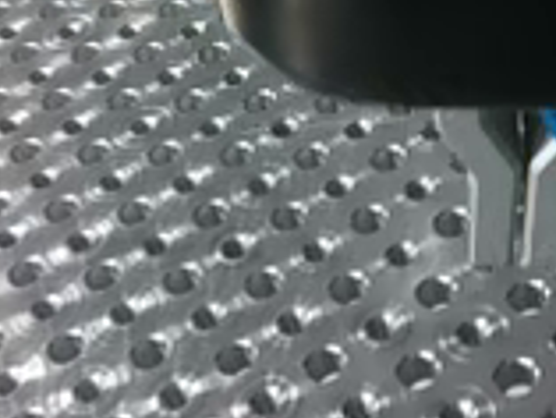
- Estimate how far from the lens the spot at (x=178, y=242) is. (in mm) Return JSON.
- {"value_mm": 261}
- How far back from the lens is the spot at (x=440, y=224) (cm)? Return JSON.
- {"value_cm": 24.5}
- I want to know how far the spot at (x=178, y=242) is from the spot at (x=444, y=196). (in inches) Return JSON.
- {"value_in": 2.5}
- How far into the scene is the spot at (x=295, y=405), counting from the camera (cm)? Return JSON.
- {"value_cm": 22.1}
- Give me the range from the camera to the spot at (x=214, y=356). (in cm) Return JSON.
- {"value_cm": 23.5}
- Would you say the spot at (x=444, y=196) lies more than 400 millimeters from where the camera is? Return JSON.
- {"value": false}
